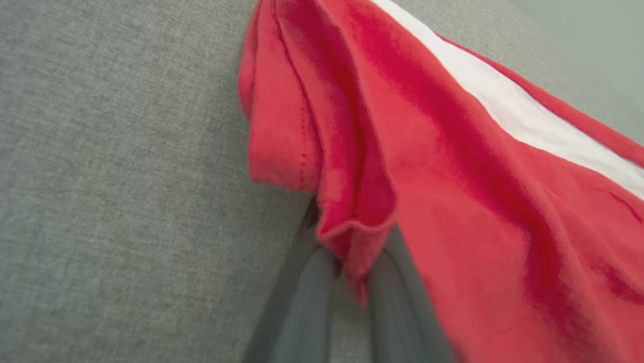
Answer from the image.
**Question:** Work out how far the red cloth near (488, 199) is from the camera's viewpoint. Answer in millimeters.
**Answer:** I'd say 154 millimeters.

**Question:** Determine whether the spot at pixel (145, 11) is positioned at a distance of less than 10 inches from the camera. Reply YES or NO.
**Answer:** YES

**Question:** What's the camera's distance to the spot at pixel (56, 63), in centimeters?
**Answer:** That's 10.9 centimeters.

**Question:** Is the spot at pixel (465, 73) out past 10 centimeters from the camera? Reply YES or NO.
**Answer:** YES

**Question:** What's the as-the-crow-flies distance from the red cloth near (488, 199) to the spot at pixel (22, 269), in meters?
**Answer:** Roughly 0.166 meters in a straight line.

